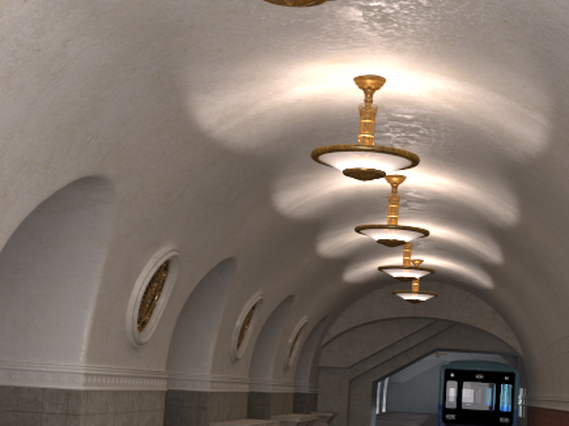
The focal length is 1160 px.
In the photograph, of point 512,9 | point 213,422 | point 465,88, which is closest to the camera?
point 512,9

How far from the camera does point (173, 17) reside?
845 cm

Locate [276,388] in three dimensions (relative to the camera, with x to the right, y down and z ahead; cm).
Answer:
(-16, 364, 2383)

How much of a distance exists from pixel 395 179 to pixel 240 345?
519cm

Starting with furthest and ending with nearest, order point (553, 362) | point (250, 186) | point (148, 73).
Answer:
point (553, 362) → point (250, 186) → point (148, 73)

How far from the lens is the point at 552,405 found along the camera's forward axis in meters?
22.0

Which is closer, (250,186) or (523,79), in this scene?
(523,79)

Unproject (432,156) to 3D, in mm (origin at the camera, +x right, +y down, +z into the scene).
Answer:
(1773, -679, 13902)

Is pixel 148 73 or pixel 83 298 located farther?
pixel 83 298

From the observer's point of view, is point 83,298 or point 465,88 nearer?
point 465,88

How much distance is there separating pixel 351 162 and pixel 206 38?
2.07 meters

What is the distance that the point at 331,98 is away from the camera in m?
11.5

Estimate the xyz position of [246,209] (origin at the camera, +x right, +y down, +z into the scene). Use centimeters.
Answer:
(-47, -4, 1466)

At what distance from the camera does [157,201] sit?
1184 cm

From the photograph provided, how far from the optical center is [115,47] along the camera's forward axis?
27.7 ft

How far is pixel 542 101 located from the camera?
9589mm

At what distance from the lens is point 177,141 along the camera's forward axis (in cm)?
1092

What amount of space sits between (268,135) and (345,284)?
1388cm

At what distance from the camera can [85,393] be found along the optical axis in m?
11.5

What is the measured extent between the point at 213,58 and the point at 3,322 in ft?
12.7

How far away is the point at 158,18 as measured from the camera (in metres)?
8.36

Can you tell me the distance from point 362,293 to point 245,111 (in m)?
18.3

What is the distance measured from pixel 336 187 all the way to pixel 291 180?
1.46m
